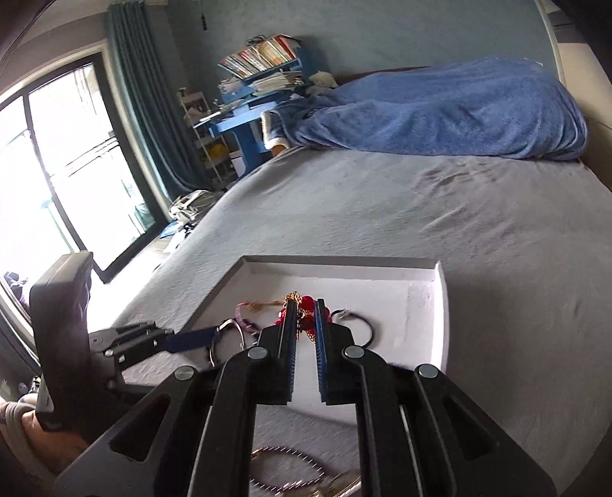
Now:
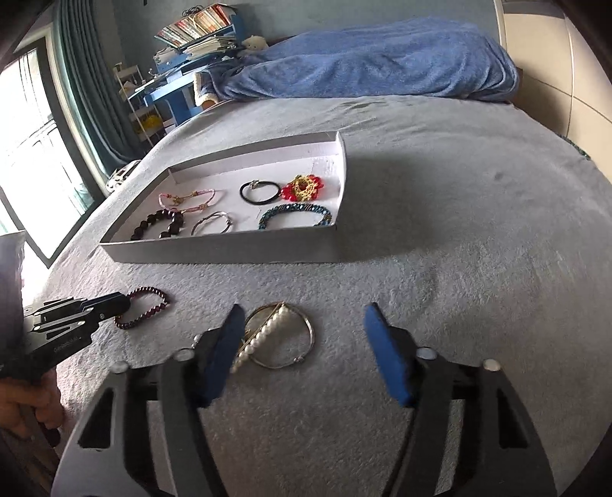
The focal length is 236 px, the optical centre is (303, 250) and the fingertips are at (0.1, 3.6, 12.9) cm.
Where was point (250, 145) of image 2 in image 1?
[338, 257]
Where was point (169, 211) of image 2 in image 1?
[250, 326]
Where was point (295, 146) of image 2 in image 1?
[389, 268]
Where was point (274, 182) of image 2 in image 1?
[366, 317]
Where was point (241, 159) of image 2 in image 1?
[328, 269]
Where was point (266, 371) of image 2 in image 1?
out of view
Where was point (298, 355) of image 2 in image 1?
out of view
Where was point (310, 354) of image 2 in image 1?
out of view
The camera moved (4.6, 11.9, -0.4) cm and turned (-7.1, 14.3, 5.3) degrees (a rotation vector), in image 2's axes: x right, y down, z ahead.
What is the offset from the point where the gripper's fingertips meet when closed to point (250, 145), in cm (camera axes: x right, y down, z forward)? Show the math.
Match in image 1: (338, 257)
Lens distortion: too large to triangulate
Estimated depth ≈ 30.2 cm
Right of the camera ≈ -7.4 cm
Down from the camera ≈ -14.8 cm
Offset = (right, down, depth) - fingertips = (-7.4, -14.8, 30.2) - (0.1, 3.6, 12.9) = (-7.5, -18.4, 17.3) cm
Would the fingertips close on that exact spot? no
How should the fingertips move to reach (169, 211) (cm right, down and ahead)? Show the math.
Match in image 1: (250, 326)
Lens distortion: too large to triangulate
Estimated depth ≈ 26.7 cm
Right of the camera ≈ -17.3 cm
Down from the camera ≈ -5.0 cm
Offset = (right, down, depth) - fingertips = (-17.3, -5.0, 26.7) - (0.1, 3.6, 12.9) = (-17.4, -8.6, 13.8) cm
Would the fingertips close on that exact spot? no
